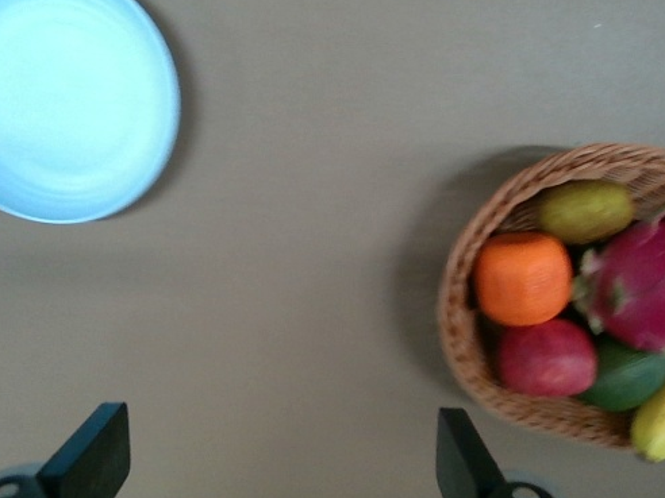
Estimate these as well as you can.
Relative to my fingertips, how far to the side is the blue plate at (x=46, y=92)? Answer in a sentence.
Measured sideways from the fingers, the position of the blue plate is 8.2 inches left.

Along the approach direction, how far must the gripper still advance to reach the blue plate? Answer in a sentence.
The gripper's remaining advance to be level with the blue plate is 10.6 inches.

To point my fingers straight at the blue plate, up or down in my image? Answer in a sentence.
To be aimed dead at the blue plate, I should move in my camera view up.

